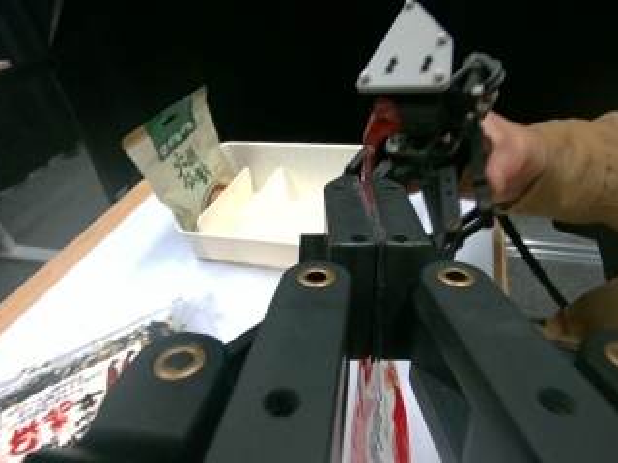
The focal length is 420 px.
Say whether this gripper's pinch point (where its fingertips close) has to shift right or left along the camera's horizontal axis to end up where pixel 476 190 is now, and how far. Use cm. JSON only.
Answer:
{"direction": "right", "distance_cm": 8.8}

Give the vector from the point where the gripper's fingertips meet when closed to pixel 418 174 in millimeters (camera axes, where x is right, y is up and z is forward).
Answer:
(63, 34, 173)

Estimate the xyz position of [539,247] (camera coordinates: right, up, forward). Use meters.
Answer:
(0.797, -0.057, 1.395)

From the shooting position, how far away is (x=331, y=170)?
1.737 ft

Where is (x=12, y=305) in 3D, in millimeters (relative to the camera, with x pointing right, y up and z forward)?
(-362, -91, 533)

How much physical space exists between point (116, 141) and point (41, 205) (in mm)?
865

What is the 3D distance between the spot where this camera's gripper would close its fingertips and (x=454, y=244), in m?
0.153

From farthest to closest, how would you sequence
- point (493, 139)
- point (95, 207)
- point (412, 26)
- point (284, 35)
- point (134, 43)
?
point (95, 207)
point (134, 43)
point (284, 35)
point (493, 139)
point (412, 26)

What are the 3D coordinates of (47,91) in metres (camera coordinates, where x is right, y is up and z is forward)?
(-1.461, 0.784, 2.425)

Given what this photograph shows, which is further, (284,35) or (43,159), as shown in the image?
(43,159)

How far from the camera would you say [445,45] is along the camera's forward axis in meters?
0.250

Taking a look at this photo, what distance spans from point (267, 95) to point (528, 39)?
2.140 ft

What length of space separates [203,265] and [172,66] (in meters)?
1.029

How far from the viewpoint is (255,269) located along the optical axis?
0.497 metres

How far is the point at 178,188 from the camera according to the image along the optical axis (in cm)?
49.0

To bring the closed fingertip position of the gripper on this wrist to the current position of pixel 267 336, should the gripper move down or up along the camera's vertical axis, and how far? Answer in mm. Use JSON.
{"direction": "down", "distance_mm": 20}

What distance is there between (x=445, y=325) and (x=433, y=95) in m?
0.218

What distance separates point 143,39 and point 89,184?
3.820ft

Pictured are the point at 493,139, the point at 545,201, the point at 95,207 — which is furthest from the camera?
the point at 95,207

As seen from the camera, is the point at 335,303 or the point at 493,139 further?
the point at 493,139

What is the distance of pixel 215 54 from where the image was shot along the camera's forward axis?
1.204m

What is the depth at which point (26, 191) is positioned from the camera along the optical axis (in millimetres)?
2279

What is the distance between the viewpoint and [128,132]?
1578mm

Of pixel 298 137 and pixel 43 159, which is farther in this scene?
pixel 43 159

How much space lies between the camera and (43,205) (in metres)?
2.133

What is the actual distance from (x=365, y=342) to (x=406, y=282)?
0.054 feet

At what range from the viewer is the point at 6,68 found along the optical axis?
1183mm
